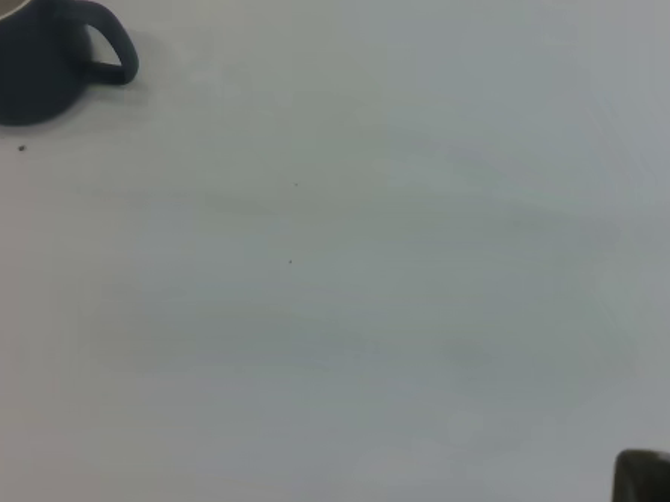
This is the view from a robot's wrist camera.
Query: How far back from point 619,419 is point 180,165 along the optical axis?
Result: Just about 9.5 centimetres.
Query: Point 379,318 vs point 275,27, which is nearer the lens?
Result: It looks like point 379,318 is nearer.
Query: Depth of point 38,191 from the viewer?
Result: It's 56.5 centimetres away.
